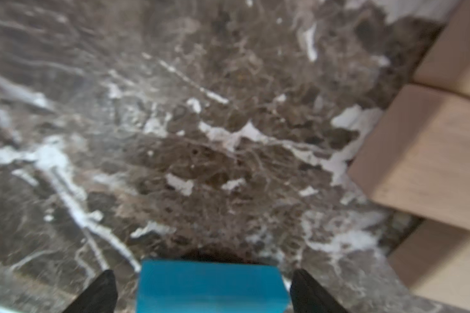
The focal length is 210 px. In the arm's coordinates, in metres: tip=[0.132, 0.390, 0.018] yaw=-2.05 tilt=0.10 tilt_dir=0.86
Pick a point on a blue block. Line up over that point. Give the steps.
Blue block: at (207, 299)
Going straight down, the gripper lands at: (204, 283)
Gap right in the image ≈ 0.002 m
Gap up in the image ≈ 0.005 m (as if seen from straight overhead; perspective puts the point's pixel below the landing spot)
Image right, in the arm's axes = (cos(yaw), sin(yaw)) = (cos(-2.05), sin(-2.05)) = (-0.461, -0.887)
Image up, in the arm's axes = (-sin(yaw), cos(yaw)) = (0.887, -0.461)
Move = gap right × image right + gap up × image up = 0.002 × (-0.461, -0.887) + 0.005 × (0.887, -0.461) = (0.004, -0.004) m
Target = tip + move = (0.132, 0.390) + (0.004, -0.004) = (0.136, 0.386) m
Distance to move = √(0.004² + (-0.004)²) = 0.006 m
Already lined up (within 0.02 m)? 0.006 < 0.02, so yes
